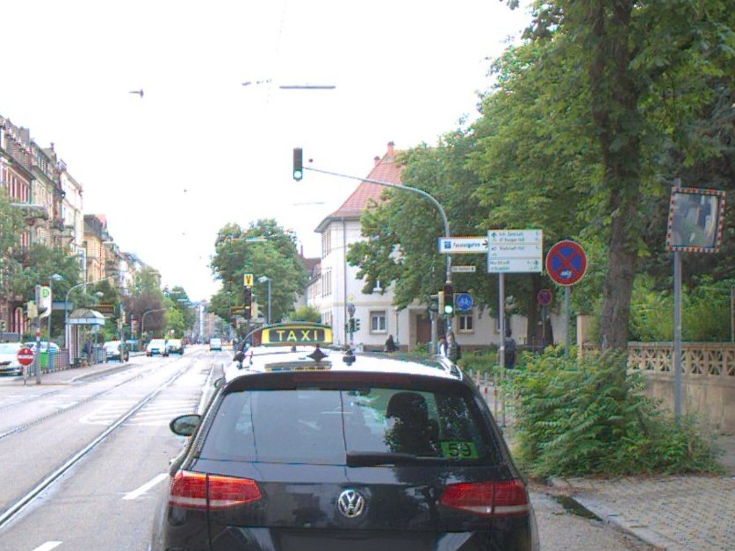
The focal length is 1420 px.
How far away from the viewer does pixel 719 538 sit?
38.3ft

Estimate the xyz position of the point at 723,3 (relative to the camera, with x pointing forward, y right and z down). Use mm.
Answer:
(15853, 3893, -2834)

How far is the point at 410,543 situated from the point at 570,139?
495 inches

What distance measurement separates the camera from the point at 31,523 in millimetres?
11920

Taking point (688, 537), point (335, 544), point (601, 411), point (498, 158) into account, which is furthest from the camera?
point (498, 158)

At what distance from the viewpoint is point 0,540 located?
10.9 m

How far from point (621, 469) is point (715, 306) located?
35.5ft

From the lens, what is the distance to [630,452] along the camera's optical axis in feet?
55.6

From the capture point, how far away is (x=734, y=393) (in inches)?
928

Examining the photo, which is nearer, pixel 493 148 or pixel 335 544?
pixel 335 544

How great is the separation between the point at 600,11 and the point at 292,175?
2123 cm

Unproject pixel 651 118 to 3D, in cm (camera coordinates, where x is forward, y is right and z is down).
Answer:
(2129, 419, -222)

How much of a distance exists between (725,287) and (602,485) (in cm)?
1290

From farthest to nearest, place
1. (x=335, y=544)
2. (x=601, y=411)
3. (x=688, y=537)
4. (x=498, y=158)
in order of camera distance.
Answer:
1. (x=498, y=158)
2. (x=601, y=411)
3. (x=688, y=537)
4. (x=335, y=544)

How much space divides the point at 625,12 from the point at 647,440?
518 centimetres

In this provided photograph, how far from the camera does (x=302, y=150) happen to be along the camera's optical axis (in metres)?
38.2

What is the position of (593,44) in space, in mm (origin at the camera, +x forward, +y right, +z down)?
(16789, 2631, -2570)

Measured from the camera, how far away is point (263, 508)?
579 centimetres

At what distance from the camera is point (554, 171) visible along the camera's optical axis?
148ft

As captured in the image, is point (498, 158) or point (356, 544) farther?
point (498, 158)

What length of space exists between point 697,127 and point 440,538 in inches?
698

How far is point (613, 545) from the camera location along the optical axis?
11521mm
